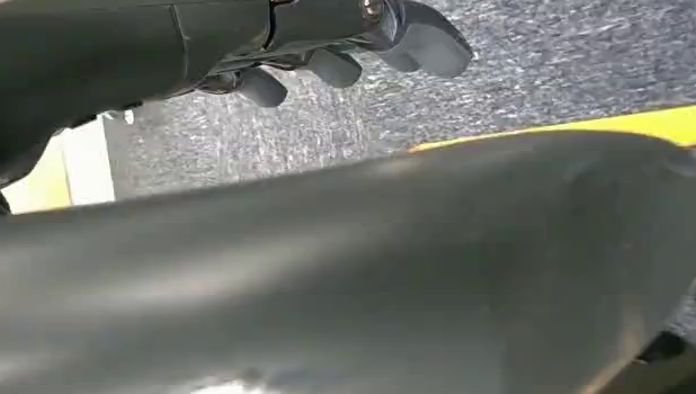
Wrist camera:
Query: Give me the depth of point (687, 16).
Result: 46.6 centimetres.
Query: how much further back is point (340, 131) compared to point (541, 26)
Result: 24.9 centimetres.
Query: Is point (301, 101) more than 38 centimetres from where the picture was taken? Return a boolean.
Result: True
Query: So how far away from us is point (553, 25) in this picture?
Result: 54.9 centimetres.
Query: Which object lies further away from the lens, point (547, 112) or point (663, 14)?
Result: Point (547, 112).
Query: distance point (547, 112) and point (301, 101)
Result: 43.8 centimetres.
